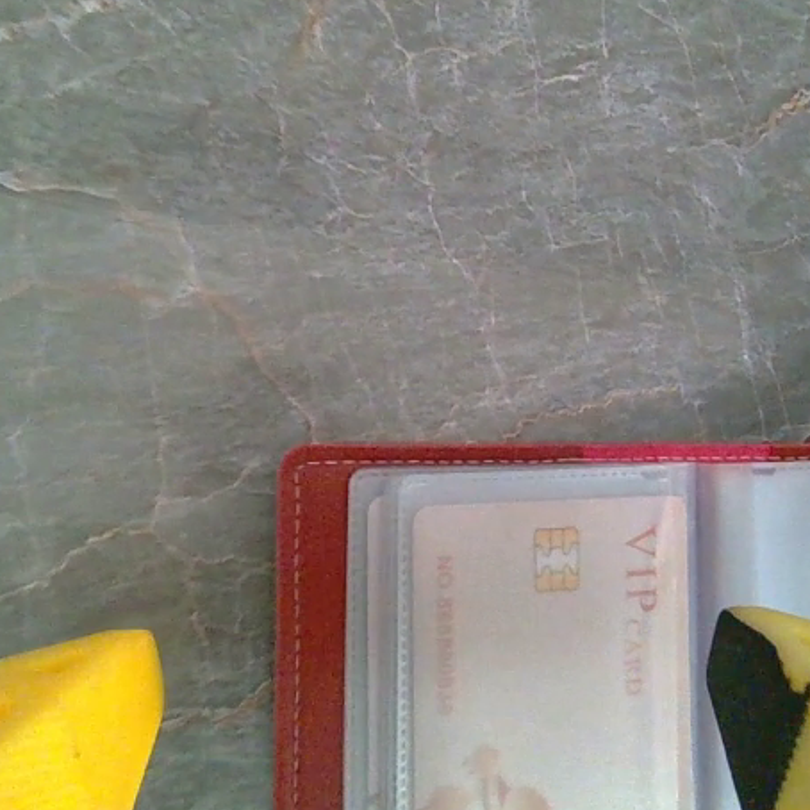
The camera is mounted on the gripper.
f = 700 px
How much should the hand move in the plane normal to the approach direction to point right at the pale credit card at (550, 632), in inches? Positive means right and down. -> (0.8, 1.0)
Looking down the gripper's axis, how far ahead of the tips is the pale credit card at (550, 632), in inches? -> 1.1
